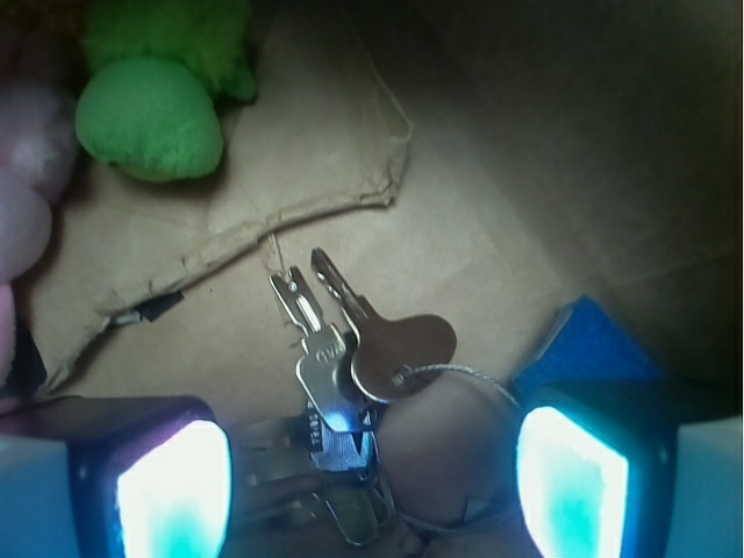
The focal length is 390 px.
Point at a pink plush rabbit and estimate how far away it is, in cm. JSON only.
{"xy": [37, 109], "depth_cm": 9.7}
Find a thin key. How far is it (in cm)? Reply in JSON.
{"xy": [321, 371], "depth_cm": 11.2}
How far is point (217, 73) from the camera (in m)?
0.10
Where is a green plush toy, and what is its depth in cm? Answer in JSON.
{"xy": [164, 57], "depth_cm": 9.2}
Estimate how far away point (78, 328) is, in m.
0.11
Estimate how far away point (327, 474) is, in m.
0.11
